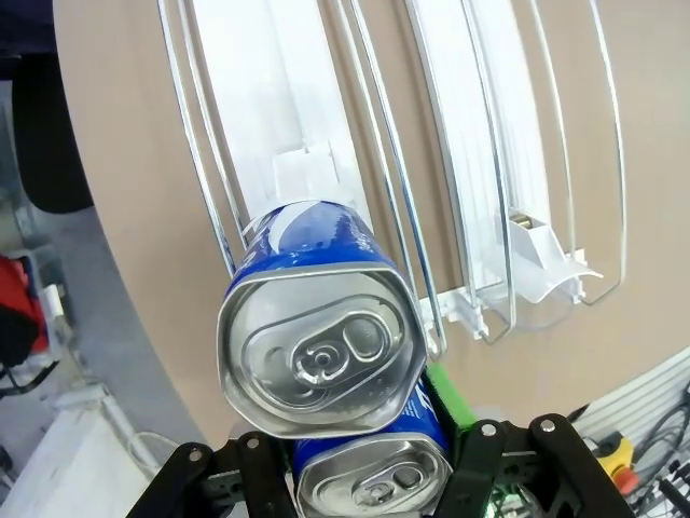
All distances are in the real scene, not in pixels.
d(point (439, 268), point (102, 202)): 21.2 cm
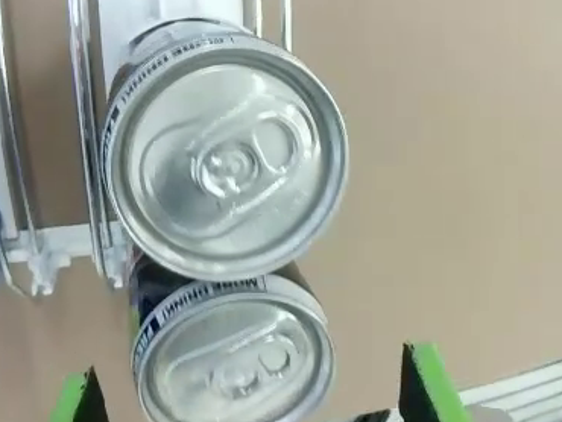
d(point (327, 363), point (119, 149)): 8.0 cm
